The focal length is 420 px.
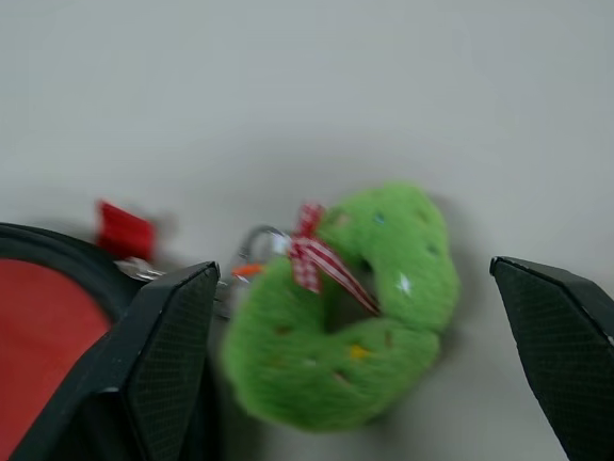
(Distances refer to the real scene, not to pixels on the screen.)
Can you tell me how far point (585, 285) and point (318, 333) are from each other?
0.066 meters

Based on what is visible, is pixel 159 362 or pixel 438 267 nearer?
pixel 159 362

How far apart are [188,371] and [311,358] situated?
0.037m

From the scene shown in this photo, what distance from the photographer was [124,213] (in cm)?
15.5

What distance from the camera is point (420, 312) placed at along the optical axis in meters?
0.112

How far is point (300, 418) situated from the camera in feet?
0.341

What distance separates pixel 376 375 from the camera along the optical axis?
0.345 feet

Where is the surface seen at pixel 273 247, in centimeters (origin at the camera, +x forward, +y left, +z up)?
(14.6, 1.2, -0.6)

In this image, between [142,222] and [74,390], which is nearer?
[74,390]

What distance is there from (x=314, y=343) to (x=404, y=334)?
0.078 ft

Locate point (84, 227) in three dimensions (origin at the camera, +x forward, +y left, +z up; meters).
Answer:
(0.164, 0.087, 0.001)

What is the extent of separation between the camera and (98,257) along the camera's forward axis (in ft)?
0.459

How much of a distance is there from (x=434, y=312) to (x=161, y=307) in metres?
0.071

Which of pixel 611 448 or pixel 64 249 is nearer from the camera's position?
pixel 611 448

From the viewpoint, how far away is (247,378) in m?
0.109

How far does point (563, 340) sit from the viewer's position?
75mm

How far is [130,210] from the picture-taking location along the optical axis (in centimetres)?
16.2

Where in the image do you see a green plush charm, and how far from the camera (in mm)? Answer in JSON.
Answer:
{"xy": [341, 307], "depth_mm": 129}
